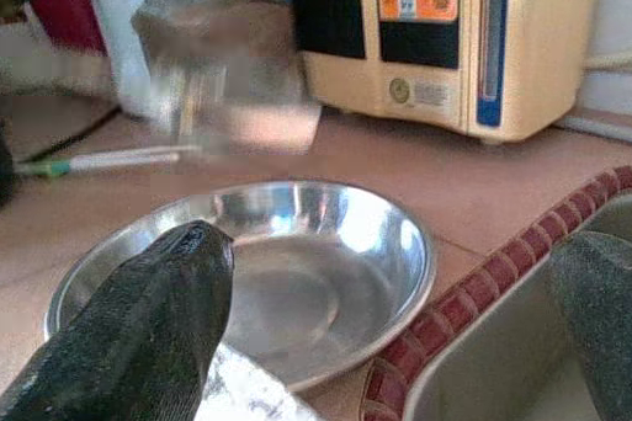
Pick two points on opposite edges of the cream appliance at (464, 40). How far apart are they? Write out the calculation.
True size ≈ 23.4 cm
Opposite edges: (298, 40), (588, 40)
Apparent size = 588 − 298 = 290 px
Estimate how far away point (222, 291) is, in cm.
9.4
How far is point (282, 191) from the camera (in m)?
0.28
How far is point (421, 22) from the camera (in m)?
0.34
